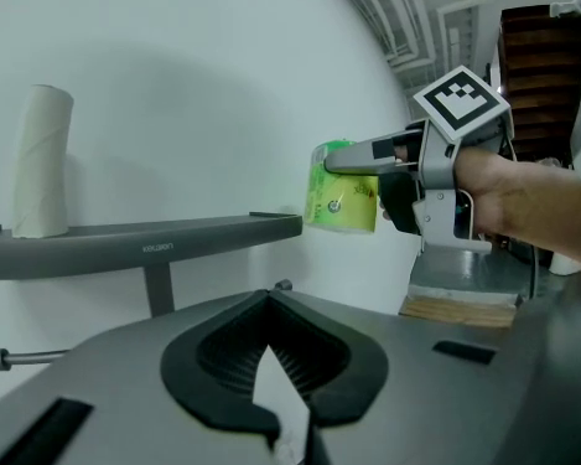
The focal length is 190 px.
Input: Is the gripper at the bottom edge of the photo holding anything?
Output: No, the dark gripper at the bottom edge doesn't appear to be holding anything.
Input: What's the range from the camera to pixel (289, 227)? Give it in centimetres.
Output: 17.8cm
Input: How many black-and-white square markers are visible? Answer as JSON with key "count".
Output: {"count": 1}
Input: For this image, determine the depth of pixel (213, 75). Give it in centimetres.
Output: 18.1cm
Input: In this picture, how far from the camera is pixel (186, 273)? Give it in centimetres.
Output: 19.5cm
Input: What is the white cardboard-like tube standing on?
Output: It is standing on the dark grey shelf.
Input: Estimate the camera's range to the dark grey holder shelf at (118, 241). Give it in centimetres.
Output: 7.6cm
